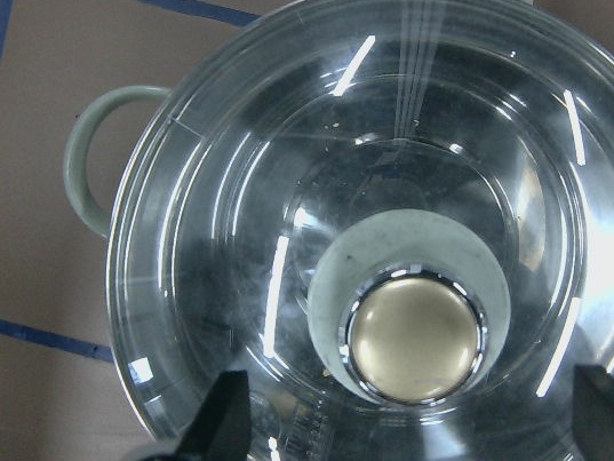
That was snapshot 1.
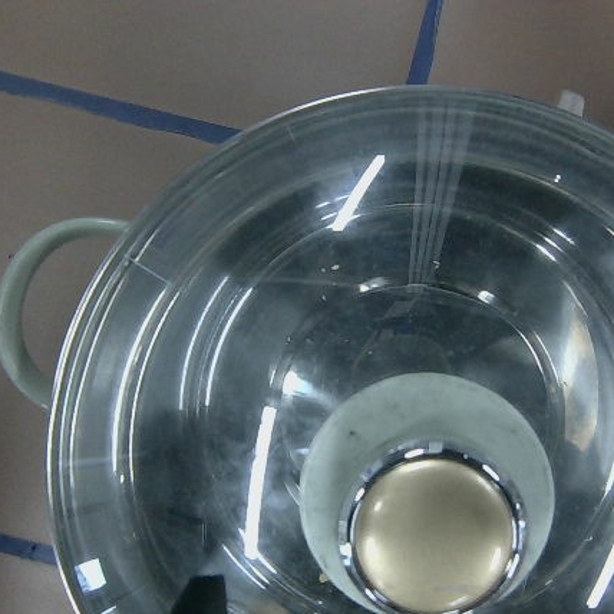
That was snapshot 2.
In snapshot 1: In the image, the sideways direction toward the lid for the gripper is right.
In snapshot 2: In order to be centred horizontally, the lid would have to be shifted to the left.
